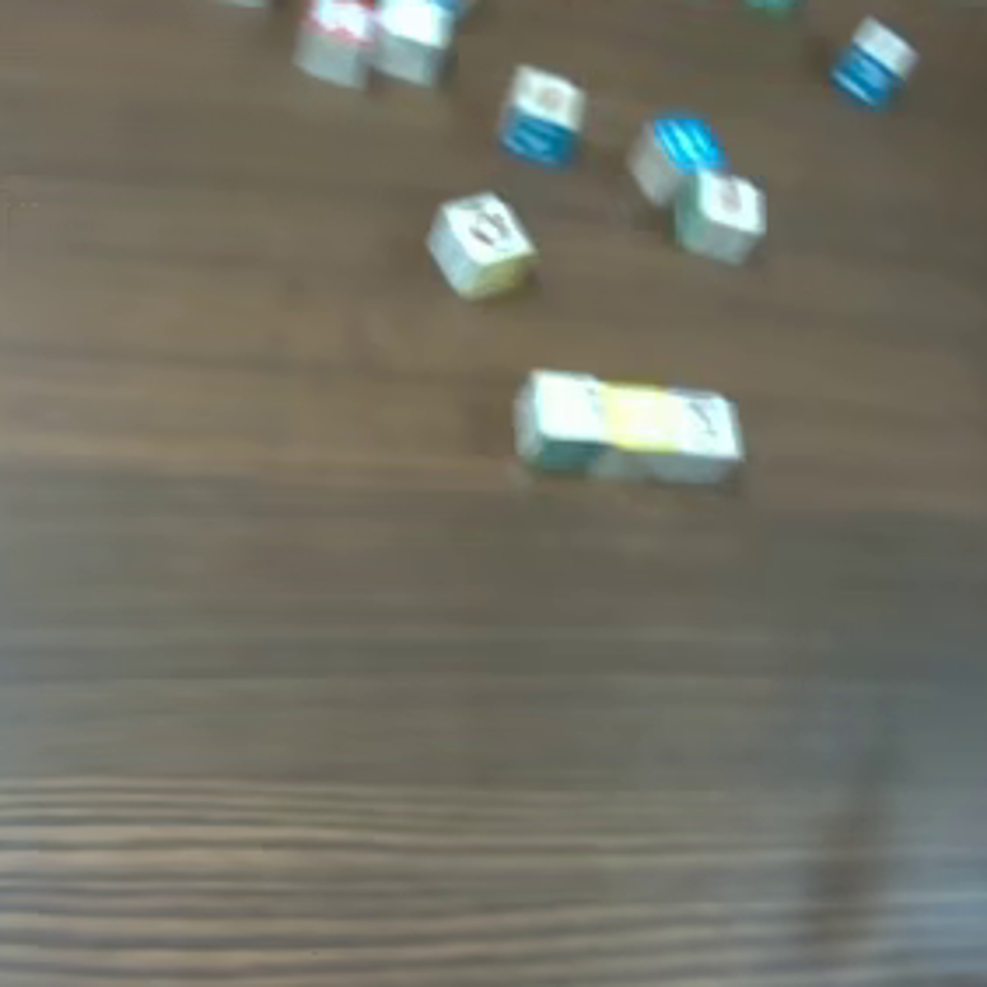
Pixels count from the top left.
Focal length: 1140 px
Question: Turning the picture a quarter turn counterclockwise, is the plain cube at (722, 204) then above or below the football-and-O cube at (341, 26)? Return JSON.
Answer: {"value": "above"}

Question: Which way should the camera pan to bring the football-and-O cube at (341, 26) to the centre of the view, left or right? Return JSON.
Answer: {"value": "left"}

